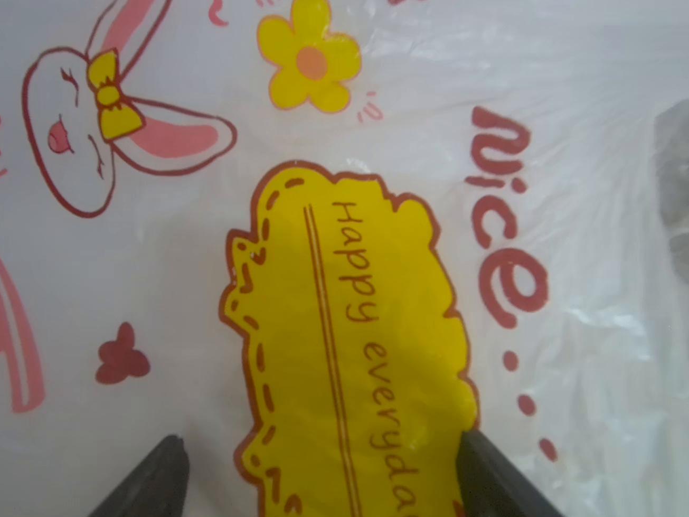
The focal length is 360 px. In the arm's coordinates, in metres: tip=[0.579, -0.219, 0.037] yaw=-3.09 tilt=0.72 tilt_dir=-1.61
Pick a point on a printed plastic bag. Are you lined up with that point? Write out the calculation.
Printed plastic bag: at (244, 190)
Where the gripper would land, going straight down: (323, 444)
Error right in the picture ≈ -0.025 m
Error up in the picture ≈ 0.067 m
Picture right, in the arm's axes = (cos(yaw), sin(yaw)) = (cos(-3.09), sin(-3.09)) = (-0.999, -0.052)
Picture up, in the arm's axes = (-sin(yaw), cos(yaw)) = (0.052, -0.999)
Move = error right × picture right + error up × picture up = -0.025 × (-0.999, -0.052) + 0.067 × (0.052, -0.999) = (0.028, -0.066) m
Target = tip + move = (0.579, -0.219) + (0.028, -0.066) = (0.607, -0.285) m
Distance to move = √(0.028² + (-0.066)²) = 0.072 m
Lined up (within 0.02 m)? 0.072 ≥ 0.02, so no
